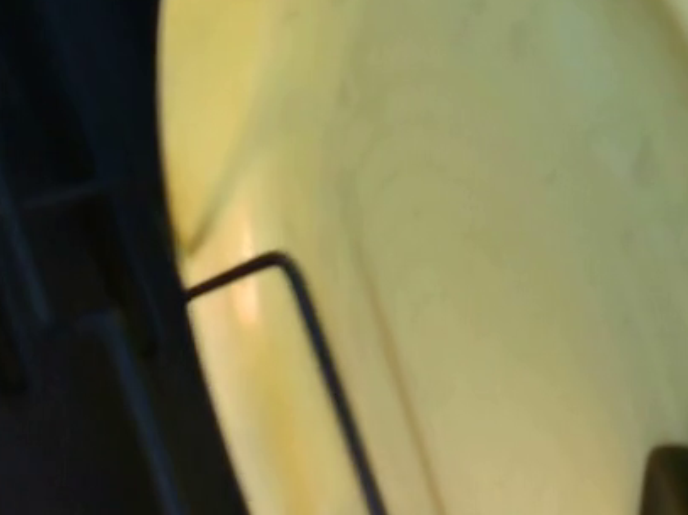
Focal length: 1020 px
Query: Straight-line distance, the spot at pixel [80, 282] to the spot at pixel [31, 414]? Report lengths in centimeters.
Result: 3.3 cm
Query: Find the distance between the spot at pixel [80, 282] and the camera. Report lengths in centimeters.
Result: 25.2 cm
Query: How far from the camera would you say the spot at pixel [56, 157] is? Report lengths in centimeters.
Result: 25.5 cm
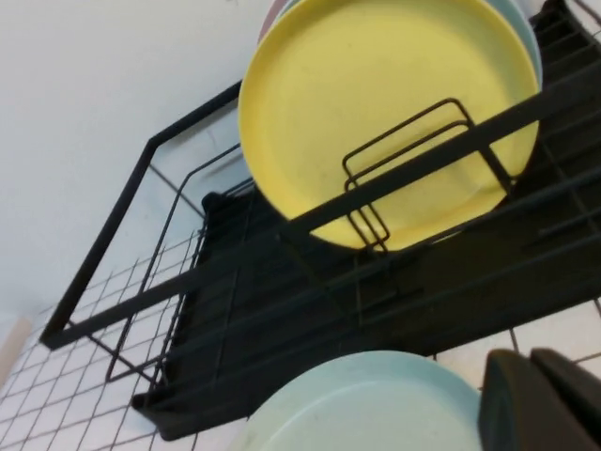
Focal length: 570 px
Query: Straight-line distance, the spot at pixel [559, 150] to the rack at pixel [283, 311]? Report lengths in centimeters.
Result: 23.0 cm
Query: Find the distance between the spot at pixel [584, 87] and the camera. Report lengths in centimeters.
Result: 25.0 cm
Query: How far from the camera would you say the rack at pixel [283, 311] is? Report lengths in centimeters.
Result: 45.0 cm
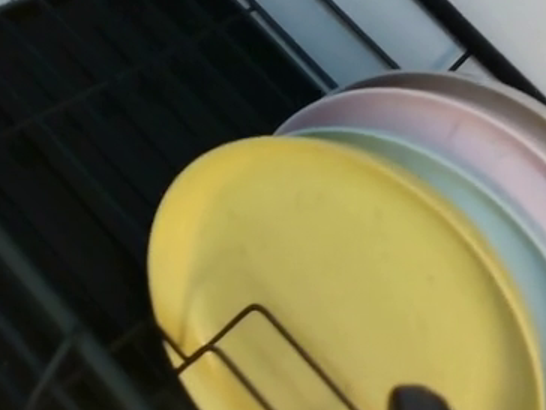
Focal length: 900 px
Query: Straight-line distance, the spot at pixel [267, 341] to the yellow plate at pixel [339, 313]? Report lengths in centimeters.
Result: 4.1 cm
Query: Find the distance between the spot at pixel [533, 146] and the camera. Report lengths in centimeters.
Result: 37.1 cm
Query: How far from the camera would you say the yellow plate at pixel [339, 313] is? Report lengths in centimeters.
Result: 40.9 cm
